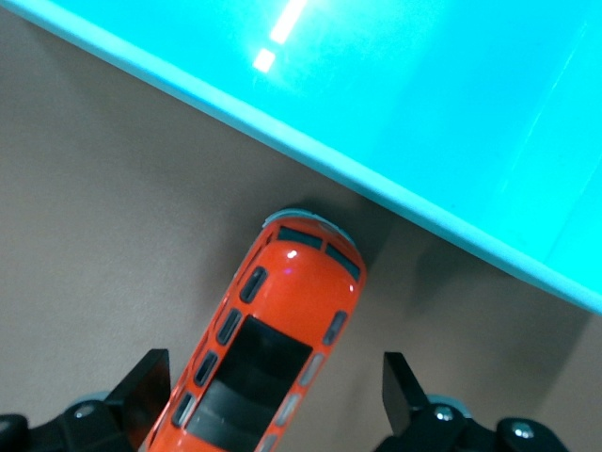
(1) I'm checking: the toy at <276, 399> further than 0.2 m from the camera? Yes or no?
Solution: No.
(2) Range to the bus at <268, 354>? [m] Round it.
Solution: About 0.13 m.
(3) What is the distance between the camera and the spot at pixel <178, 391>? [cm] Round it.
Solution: Estimated at 14 cm.
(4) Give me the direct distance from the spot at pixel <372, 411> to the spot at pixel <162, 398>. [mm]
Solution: Just about 112 mm.
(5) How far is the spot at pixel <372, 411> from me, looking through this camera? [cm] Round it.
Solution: Its depth is about 20 cm.
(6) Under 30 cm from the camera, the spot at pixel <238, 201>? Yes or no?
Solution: Yes.
